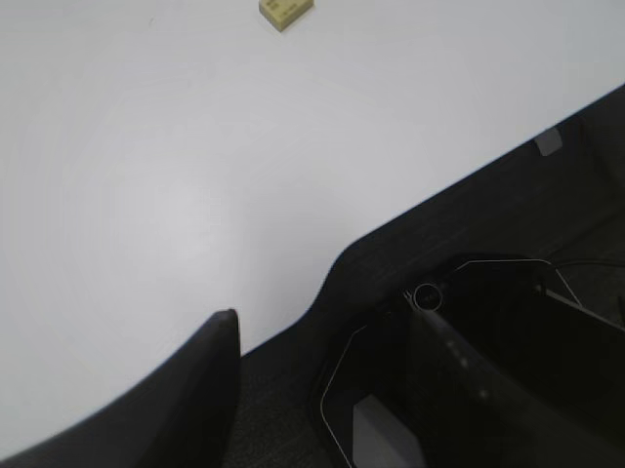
Q1. Of the two, the spot at <13, 383> and the spot at <485, 29>, which is closest to the camera? Reply in plain English.
A1. In this photo, of the spot at <13, 383> and the spot at <485, 29>, the one closer to the camera is the spot at <13, 383>.

Q2. Between the spot at <505, 385> and the spot at <24, 195>, what's closest to the camera? Reply in plain English.
A2. Of the spot at <505, 385> and the spot at <24, 195>, nearest the camera position is the spot at <505, 385>.

Q3. I'd like to know the distance between the spot at <531, 66> and the spot at <512, 58>. Reply in plain English.
A3. A straight line from the spot at <531, 66> to the spot at <512, 58> would be 14 mm long.

Q4. Report the depth value at the spot at <531, 66>. Reply in plain English.
A4. The spot at <531, 66> is at a depth of 330 mm.

Q5. Tell me how far into the scene the spot at <30, 129> sits, measured from the camera. Reply in plain English.
A5. Along the camera's viewing axis, the spot at <30, 129> is 302 mm out.

Q6. Work out how far the spot at <512, 58> is from the camera's viewpoint. Reply in plain English.
A6. From the lens, the spot at <512, 58> is about 331 mm away.

